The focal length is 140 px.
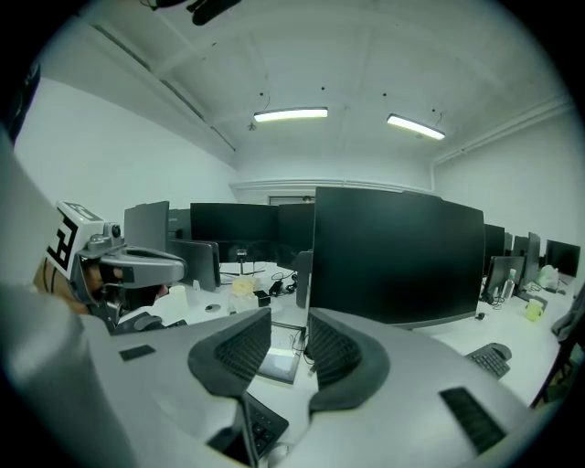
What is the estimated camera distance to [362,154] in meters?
2.80

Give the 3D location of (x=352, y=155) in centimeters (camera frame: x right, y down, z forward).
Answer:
(143.7, -196.0, 284.8)

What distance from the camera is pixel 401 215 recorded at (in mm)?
261

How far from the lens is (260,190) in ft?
10.92

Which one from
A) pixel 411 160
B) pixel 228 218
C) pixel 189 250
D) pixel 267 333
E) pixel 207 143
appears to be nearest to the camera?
pixel 267 333

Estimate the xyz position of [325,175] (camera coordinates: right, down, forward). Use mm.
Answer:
(785, -1441, 2988)

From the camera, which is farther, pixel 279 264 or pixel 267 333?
pixel 279 264

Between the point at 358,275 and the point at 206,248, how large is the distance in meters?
0.64

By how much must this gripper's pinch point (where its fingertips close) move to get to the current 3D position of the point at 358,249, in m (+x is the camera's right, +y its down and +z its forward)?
(0.149, -0.028, 0.169)

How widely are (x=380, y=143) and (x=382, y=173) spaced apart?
807 millimetres

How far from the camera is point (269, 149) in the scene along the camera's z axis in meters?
3.11

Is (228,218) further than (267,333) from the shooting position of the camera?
Yes

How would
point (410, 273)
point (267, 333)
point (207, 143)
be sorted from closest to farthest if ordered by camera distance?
point (267, 333), point (410, 273), point (207, 143)

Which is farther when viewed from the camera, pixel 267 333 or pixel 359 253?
pixel 359 253

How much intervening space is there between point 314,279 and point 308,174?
10.471 feet

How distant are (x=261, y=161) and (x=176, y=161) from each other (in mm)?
1999

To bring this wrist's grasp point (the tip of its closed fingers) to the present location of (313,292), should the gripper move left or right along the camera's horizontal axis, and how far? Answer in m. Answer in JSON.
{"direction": "right", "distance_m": 0.055}

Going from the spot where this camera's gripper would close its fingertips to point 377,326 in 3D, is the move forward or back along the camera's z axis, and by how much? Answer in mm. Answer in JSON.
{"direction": "back", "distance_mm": 41}

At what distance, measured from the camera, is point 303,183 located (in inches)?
117.43

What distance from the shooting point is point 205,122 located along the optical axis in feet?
6.79

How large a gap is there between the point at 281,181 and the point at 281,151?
33.56 inches

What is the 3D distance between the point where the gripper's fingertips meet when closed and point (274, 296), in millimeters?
578

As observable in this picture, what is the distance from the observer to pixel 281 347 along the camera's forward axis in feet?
1.10

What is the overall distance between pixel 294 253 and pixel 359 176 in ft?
9.99

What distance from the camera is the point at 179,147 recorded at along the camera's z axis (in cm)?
163.8

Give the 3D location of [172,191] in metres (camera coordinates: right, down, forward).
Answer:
(-1.835, -0.715, 1.664)

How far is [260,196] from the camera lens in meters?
3.45
